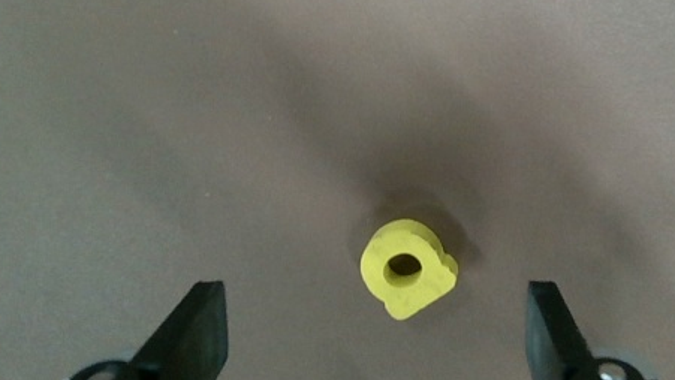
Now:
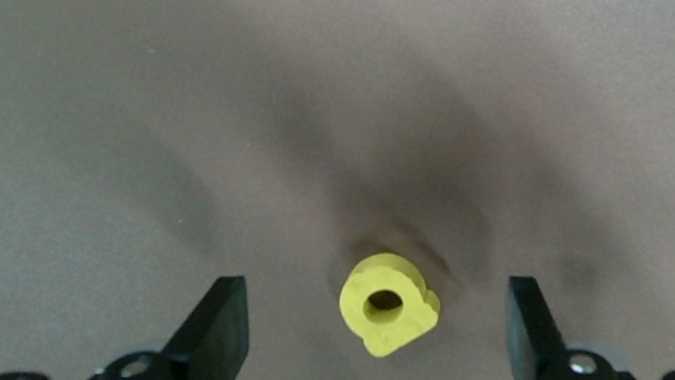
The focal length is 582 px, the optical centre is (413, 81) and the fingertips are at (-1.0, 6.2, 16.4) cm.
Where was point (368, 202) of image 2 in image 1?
[386, 172]
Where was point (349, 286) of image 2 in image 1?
[369, 251]
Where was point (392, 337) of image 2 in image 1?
[412, 299]
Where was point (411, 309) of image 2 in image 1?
[429, 272]
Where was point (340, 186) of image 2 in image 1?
[358, 155]
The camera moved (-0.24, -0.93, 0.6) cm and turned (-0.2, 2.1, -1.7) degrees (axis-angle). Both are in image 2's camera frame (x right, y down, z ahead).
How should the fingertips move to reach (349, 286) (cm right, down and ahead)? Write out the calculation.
Match in image 1: (369, 251)
Lens distortion: small
Corrected for the turn = (369, 251) rotated by (0.2, -2.1, 1.7) degrees = (343, 248)
Shift in y = 248 - 286 = -38 px
Pixels from centre = 248 - 81 = 167 px
Depth = (focal length * move down - pixels from centre * move ahead) / shift = (582 * (-0.93) - 167 * 0.6) / (-38) = (-541.26 - 100.2) / (-38) = -641.46 / (-38) = 16.9 cm
Right of the camera = (x - centre x) * depth / focal length = (349 - 413) * 16.9 / 582 = -1.9 cm
Down from the camera = (y - centre y) * depth / focal length = (286 - 81) * 16.9 / 582 = 6.0 cm
From the fingertips = (right, down, depth) - fingertips = (-1.9, 6.0, 16.9) - (-1.0, 6.2, 16.4) = (-0.9, -0.2, 0.5) cm
Would the fingertips close on that exact spot? yes
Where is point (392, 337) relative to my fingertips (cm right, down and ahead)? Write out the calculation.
Match in image 1: (412, 299)
Lens distortion: small
Corrected for the turn = (412, 299) rotated by (0.2, -2.1, 1.7) degrees = (384, 296)
Shift in y = 296 - 337 = -41 px
Pixels from centre = 296 - 81 = 215 px
Depth = (focal length * move down - pixels from centre * move ahead) / shift = (582 * (-0.93) - 215 * 0.6) / (-41) = (-541.26 - 129) / (-41) = -670.26 / (-41) = 16.3 cm
Right of the camera = (x - centre x) * depth / focal length = (392 - 413) * 16.3 / 582 = -0.6 cm
Down from the camera = (y - centre y) * depth / focal length = (337 - 81) * 16.3 / 582 = 7.2 cm
From the fingertips = (right, down, depth) - fingertips = (-0.6, 7.2, 16.3) - (-1.0, 6.2, 16.4) = (0.4, 1.0, -0.1) cm
Would the fingertips close on that exact spot? yes
